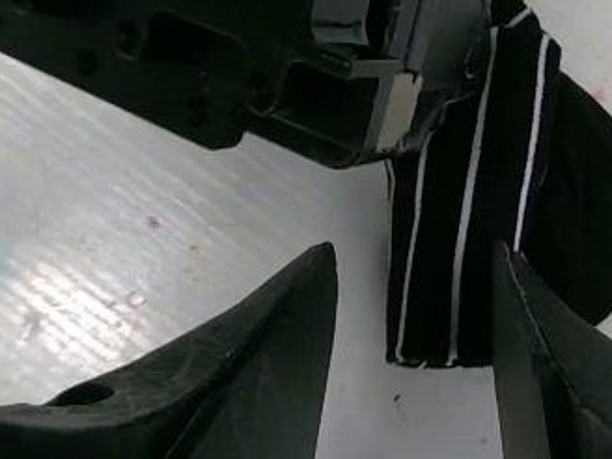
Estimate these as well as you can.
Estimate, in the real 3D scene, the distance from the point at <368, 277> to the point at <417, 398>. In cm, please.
about 3cm

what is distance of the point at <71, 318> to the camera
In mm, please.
about 190mm

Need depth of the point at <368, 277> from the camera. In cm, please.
about 19cm

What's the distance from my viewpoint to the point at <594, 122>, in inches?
about 7in

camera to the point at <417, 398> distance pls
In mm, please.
about 186mm

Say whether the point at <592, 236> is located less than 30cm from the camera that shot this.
yes

